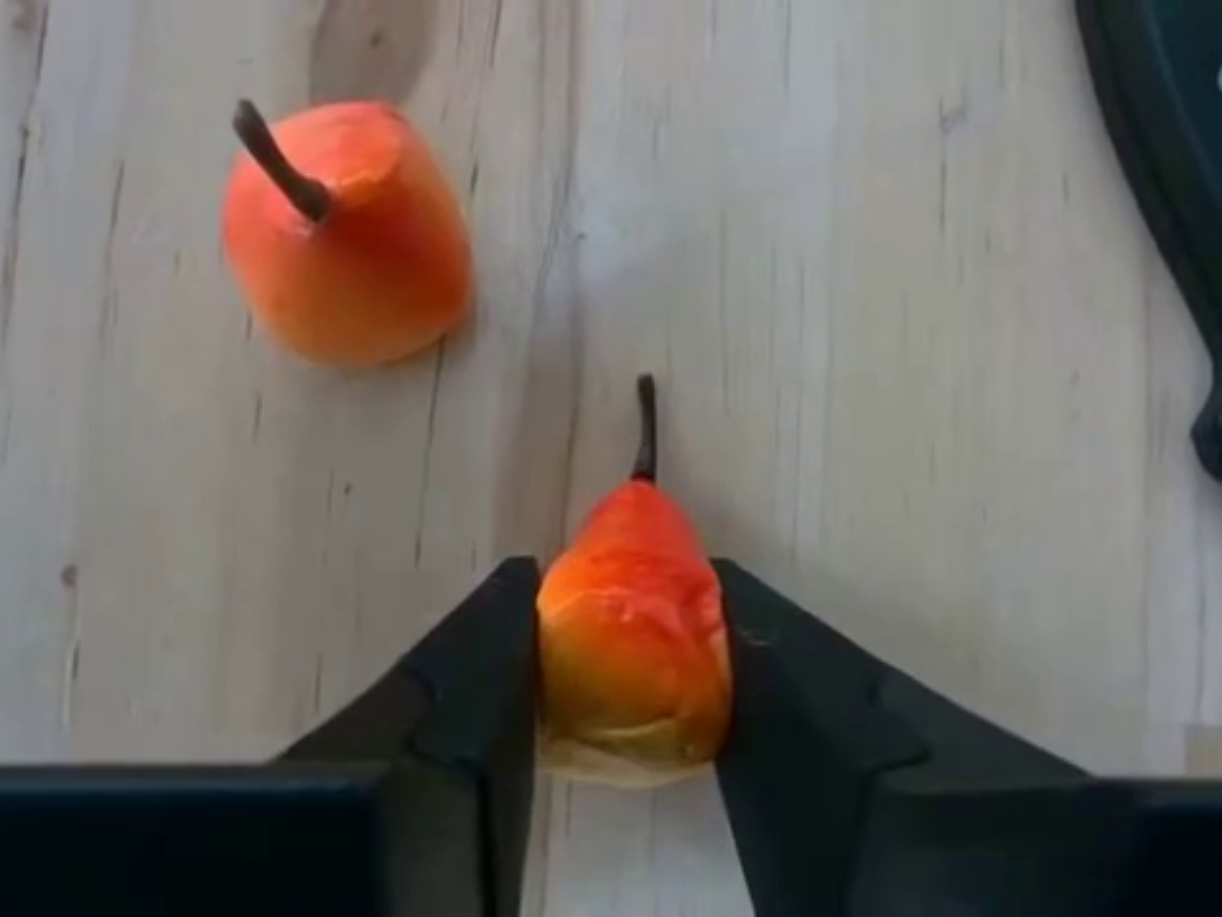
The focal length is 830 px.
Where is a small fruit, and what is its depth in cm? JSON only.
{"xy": [342, 220], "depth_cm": 8.5}
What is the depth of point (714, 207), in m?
0.115
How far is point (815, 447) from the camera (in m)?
0.113
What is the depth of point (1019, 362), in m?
0.113
